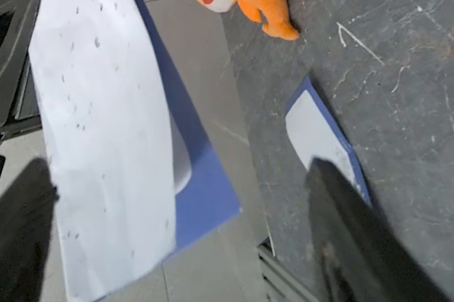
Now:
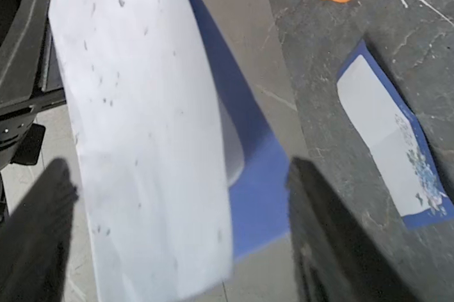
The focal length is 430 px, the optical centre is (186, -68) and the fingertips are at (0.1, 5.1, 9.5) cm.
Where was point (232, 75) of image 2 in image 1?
[184, 106]
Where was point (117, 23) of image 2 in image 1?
[92, 61]
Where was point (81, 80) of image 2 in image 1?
[56, 109]
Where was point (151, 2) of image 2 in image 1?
[123, 45]
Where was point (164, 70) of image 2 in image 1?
[130, 100]
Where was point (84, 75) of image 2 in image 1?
[60, 104]
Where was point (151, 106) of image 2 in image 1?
[118, 130]
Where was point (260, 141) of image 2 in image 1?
[202, 153]
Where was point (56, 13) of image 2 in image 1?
[37, 50]
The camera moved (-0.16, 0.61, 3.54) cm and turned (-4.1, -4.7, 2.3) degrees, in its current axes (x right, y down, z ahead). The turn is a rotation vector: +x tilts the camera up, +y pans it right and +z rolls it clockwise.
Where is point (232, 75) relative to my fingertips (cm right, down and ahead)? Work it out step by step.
Match in image 1: (184, 106)
Lens distortion: small
Corrected for the turn = (184, 106) rotated by (4.1, 4.7, -2.3) degrees = (225, 71)
Parallax in x = 225 - 232 = -7 px, too small to triangulate
Depth by eye ≈ 10.8 cm
Right of the camera ≈ 1.2 cm
Down from the camera ≈ 3.4 cm
Offset = (right, down, depth) - fingertips = (1.2, 3.4, 10.8) - (0.1, 5.1, 9.5) = (1.1, -1.7, 1.3) cm
Would the fingertips close on that exact spot? no
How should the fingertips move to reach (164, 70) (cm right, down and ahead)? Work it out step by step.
Match in image 1: (130, 100)
Lens distortion: small, but non-square pixels can throw off triangulation
Depth by eye ≈ 11.6 cm
Right of the camera ≈ -0.6 cm
Down from the camera ≈ 3.5 cm
Offset = (right, down, depth) - fingertips = (-0.6, 3.5, 11.6) - (0.1, 5.1, 9.5) = (-0.7, -1.6, 2.1) cm
Would the fingertips close on that exact spot? no
